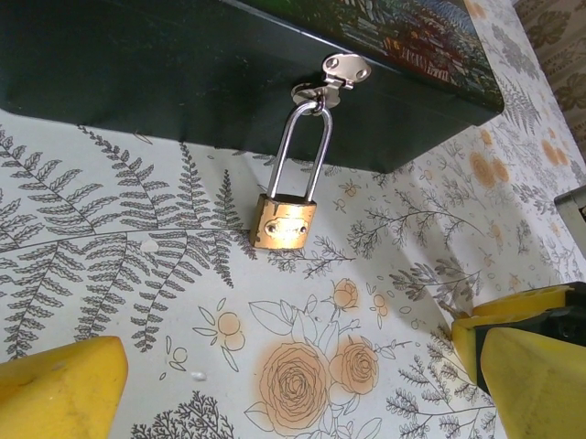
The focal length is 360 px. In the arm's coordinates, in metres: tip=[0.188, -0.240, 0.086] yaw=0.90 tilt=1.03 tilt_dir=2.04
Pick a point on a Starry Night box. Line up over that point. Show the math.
Starry Night box: at (137, 73)
Going straight down, the gripper lands at: (203, 365)
Offset right in the image: about -0.052 m
Offset up in the image: about 0.096 m
Image right, in the arm's axes = (cos(yaw), sin(yaw)) = (cos(0.90), sin(0.90)) = (0.622, 0.783)
Image up, in the arm's axes = (-sin(yaw), cos(yaw)) = (-0.783, 0.622)
Move = offset right * image right + offset up * image up = -0.052 * (0.622, 0.783) + 0.096 * (-0.783, 0.622) = (-0.108, 0.019) m
Goal = tip + move = (0.188, -0.240) + (-0.108, 0.019) = (0.080, -0.221) m
Distance to move = sqrt((-0.108)^2 + 0.019^2) = 0.110 m
Already lined up (within 0.02 m)? 0.110 >= 0.02, so no
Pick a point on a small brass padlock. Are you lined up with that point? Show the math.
Small brass padlock: at (285, 222)
Going straight down, the gripper lands at: (203, 365)
Offset right in the image: about 0.026 m
Offset up in the image: about 0.064 m
Image right, in the arm's axes = (cos(yaw), sin(yaw)) = (cos(0.90), sin(0.90)) = (0.622, 0.783)
Image up, in the arm's axes = (-sin(yaw), cos(yaw)) = (-0.783, 0.622)
Move = offset right * image right + offset up * image up = 0.026 * (0.622, 0.783) + 0.064 * (-0.783, 0.622) = (-0.034, 0.060) m
Goal = tip + move = (0.188, -0.240) + (-0.034, 0.060) = (0.154, -0.180) m
Distance to move = sqrt((-0.034)^2 + 0.060^2) = 0.069 m
Lined up (within 0.02 m)? 0.069 >= 0.02, so no
